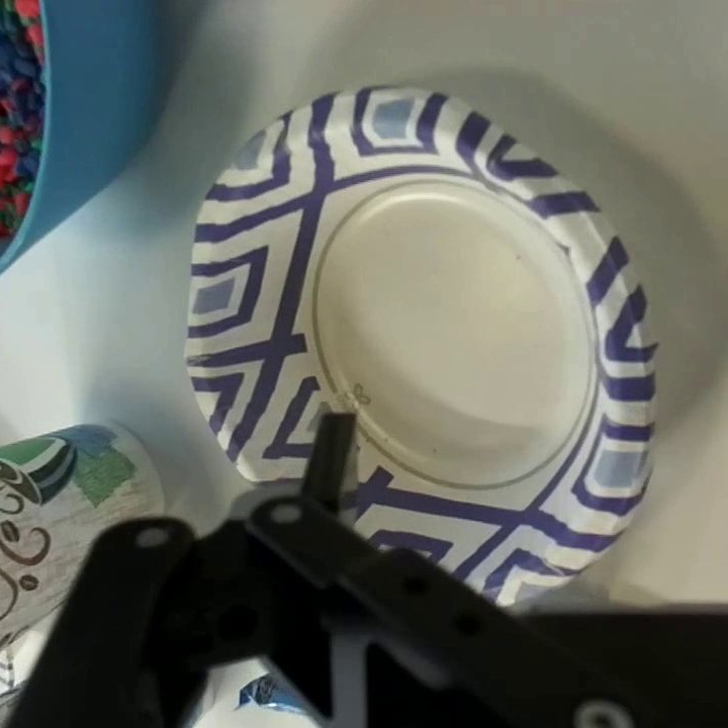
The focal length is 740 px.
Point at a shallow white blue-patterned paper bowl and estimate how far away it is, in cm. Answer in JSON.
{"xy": [415, 296], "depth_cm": 23.7}
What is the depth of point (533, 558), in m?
0.208
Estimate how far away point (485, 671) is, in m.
0.076
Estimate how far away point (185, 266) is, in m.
0.286
